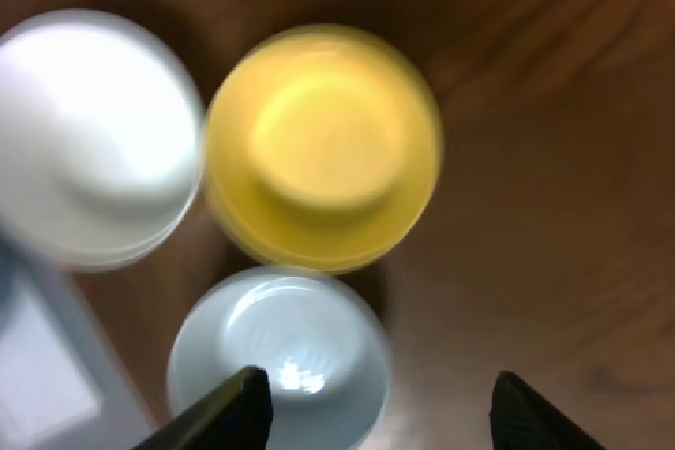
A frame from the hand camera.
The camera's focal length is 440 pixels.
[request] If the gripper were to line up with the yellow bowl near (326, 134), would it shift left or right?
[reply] Left
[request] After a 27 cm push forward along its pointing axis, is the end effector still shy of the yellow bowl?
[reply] No
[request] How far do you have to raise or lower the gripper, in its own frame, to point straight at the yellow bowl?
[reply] 2.0 cm up
